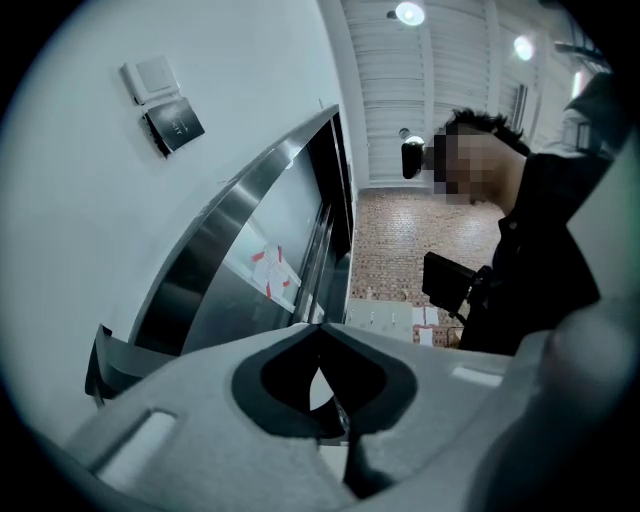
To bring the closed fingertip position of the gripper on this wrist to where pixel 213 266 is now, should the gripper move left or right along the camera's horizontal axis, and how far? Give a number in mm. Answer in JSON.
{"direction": "left", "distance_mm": 193}

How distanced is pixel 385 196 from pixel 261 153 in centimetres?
479.5

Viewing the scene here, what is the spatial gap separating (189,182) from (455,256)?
3.953 metres

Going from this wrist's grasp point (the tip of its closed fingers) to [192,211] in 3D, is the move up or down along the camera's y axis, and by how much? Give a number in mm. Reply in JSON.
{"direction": "up", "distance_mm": 133}

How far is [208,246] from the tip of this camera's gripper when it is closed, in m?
0.234

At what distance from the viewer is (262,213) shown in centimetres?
70.4

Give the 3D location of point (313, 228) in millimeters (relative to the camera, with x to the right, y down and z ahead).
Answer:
(-62, -251, 1413)

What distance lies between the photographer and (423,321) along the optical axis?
205.5 centimetres

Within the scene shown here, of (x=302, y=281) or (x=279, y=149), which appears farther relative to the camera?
(x=302, y=281)

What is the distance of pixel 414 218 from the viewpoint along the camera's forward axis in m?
3.504

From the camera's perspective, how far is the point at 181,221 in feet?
0.669

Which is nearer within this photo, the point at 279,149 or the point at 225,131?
the point at 225,131

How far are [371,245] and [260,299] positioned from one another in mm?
2961

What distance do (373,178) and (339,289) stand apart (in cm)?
438.8

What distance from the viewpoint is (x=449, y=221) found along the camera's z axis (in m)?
3.204

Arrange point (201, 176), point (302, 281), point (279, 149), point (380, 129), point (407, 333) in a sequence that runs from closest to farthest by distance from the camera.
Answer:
point (201, 176) < point (279, 149) < point (302, 281) < point (407, 333) < point (380, 129)

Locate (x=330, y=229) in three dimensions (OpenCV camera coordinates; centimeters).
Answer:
(12.0, -29.4, 171.8)

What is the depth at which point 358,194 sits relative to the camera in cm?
464.1

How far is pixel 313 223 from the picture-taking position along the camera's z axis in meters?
1.412

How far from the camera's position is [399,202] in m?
4.025

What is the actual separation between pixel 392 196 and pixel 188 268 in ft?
16.788

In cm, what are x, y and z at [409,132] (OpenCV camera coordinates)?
(249.8, -343.0, 315.6)

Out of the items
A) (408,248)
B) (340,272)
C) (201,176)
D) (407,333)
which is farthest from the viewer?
(408,248)

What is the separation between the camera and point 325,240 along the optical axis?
5.153ft

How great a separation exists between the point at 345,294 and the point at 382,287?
906 millimetres

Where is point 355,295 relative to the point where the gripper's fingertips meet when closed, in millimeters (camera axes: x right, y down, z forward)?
(629, 679, 2513)

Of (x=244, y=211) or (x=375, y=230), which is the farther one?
(x=375, y=230)
